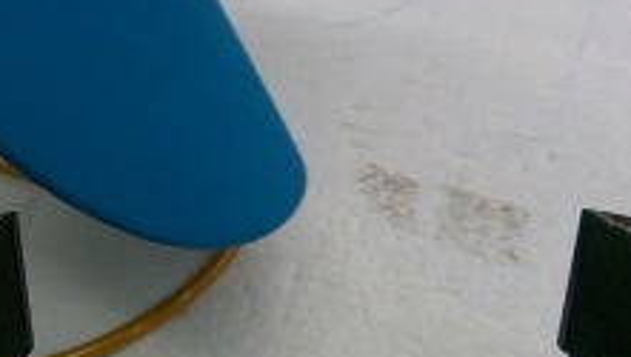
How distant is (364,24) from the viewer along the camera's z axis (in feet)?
0.917

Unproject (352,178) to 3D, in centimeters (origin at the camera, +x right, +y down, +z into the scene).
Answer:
(1.1, 0.0, 20.5)

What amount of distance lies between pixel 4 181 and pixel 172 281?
85mm

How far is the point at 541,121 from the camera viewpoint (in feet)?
0.728

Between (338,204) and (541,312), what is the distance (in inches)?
2.55

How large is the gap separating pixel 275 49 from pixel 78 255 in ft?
0.421

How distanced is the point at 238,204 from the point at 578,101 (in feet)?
0.480

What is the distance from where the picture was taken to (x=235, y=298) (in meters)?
0.170

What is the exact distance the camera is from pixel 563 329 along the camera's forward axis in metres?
0.103

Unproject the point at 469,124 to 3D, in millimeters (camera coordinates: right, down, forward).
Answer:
(51, -18, 223)

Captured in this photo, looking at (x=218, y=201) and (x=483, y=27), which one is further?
(x=483, y=27)

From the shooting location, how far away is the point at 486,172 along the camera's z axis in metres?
0.204

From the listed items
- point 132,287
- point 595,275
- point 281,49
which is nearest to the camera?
point 595,275

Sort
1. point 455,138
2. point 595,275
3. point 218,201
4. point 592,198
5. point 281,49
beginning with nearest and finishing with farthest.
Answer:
point 595,275, point 218,201, point 592,198, point 455,138, point 281,49

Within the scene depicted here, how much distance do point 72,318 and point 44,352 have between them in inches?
0.49

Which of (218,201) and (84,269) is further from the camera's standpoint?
(84,269)

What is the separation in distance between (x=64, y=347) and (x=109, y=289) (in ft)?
0.070

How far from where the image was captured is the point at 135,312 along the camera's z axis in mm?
165

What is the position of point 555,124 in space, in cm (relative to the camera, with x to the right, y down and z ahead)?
(7.8, -1.8, 22.0)

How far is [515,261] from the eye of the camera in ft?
0.580

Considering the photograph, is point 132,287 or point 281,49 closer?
point 132,287

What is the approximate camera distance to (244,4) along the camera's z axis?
0.302 meters

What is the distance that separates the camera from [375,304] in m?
0.167
